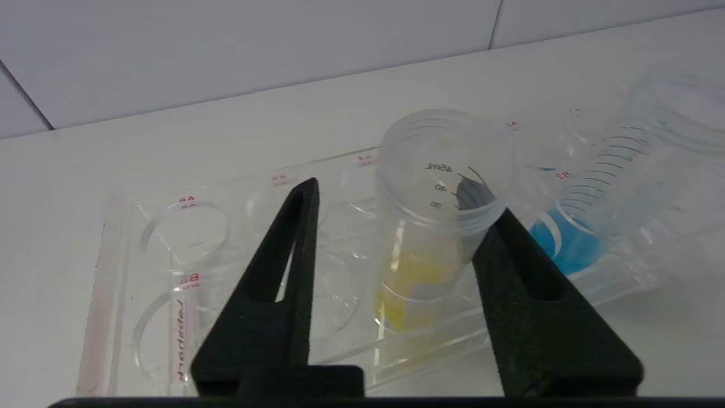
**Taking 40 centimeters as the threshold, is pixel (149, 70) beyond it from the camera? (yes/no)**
no

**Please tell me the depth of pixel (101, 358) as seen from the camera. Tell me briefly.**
Roughly 17.5 centimeters.

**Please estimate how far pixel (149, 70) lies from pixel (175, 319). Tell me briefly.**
It comes to 19.7 centimeters.

